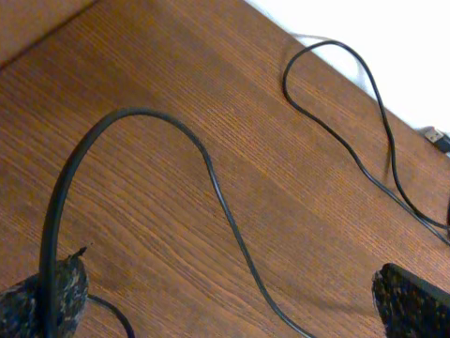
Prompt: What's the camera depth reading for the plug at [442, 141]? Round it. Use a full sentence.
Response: Looking through the camera, the plug at [442, 141] is about 30 centimeters away.

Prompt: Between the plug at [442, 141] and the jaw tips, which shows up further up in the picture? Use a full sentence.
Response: In the picture, the plug at [442, 141] appears further up.

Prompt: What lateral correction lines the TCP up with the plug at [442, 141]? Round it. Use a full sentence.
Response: The off-center distance of the plug at [442, 141] from the gripper centerline is 20 centimeters to the right.

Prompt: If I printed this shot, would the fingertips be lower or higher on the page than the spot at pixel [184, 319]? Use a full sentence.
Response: The fingertips are higher in the shot.

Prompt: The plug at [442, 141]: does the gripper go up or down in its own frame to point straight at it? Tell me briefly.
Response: You'd move down.

